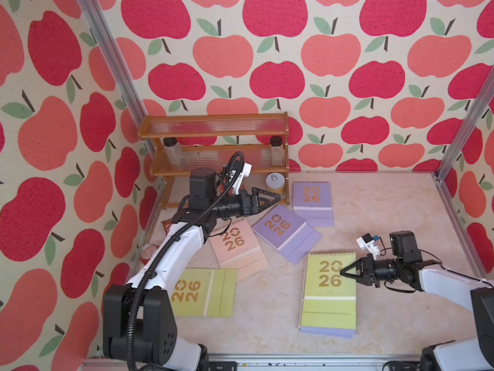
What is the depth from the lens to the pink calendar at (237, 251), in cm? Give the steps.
Edge pixels: (217, 261), (257, 241)
Physical size: about 15.0 cm
Size in the image = sqrt((257 - 217)^2 + (261 - 241)^2) = 45 px
Focal length: about 290 px
Depth = focal length * physical size / size in the image = 290 * 15.0 / 45 = 96.7 cm
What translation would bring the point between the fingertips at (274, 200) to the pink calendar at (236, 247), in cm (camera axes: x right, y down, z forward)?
-13.9, 16.2, 21.2
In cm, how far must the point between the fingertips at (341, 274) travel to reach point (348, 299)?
8.0
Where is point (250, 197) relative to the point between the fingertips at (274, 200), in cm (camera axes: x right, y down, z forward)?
-5.3, -0.8, -8.1
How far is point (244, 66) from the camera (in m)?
0.93
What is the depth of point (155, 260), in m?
0.49
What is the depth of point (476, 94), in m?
0.99
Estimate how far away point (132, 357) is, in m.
0.41
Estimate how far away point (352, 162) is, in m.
1.24
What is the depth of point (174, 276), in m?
0.51
